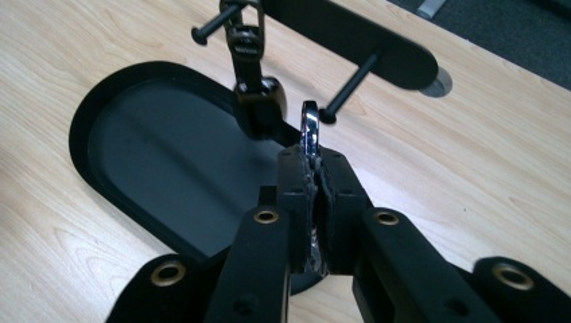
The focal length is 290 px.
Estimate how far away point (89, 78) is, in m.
0.34
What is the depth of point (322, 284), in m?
0.27
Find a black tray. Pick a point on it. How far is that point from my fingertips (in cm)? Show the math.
Where the fingertips would meet: at (307, 183), depth ~ 11.2 cm
Black tray: at (164, 156), depth ~ 30.4 cm
Forward = object depth - fingertip depth = 30.4 - 11.2 = 19.2 cm
Right of the fingertips ~ -13.3 cm
Down from the fingertips ~ -1.4 cm
Straight-line distance = sqrt(forward**2 + right**2 + down**2) = sqrt(19.2**2 + (-13.3)**2 + (-1.4)**2) = 23.4 cm
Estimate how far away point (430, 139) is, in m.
0.33
